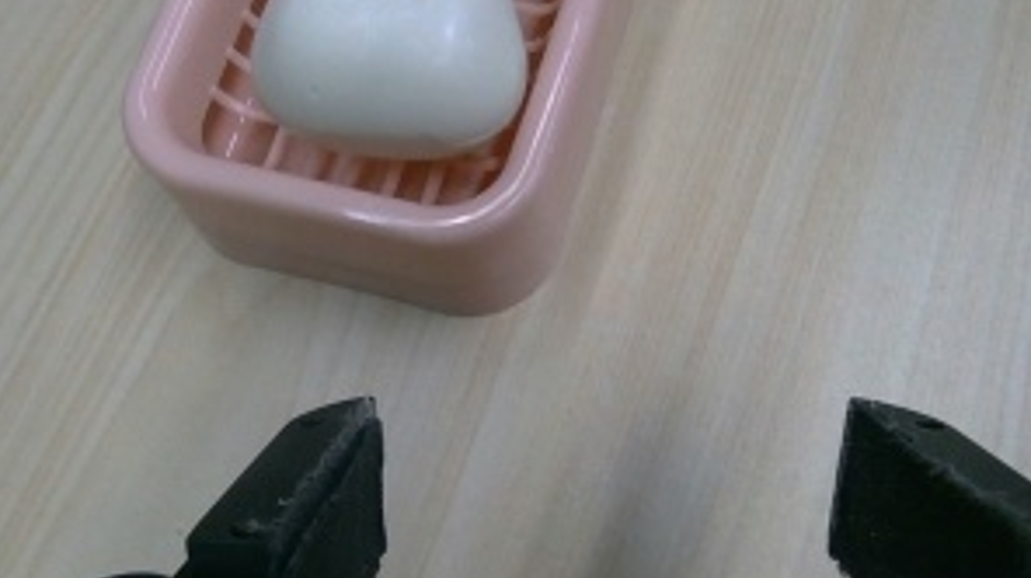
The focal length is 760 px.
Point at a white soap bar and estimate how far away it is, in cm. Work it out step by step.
Location: (388, 64)
Edge pixels: (256, 73), (524, 73)
Apparent size = 524 - 256 = 268 px
Real size ≈ 4.8 cm
Distance from the camera = focal length · real size / apparent size = 760 · 4.8 / 268 = 13.6 cm
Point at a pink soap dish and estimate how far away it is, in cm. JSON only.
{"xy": [433, 235], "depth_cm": 13.5}
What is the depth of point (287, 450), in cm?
8.4
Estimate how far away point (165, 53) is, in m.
0.148
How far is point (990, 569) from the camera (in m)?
0.073
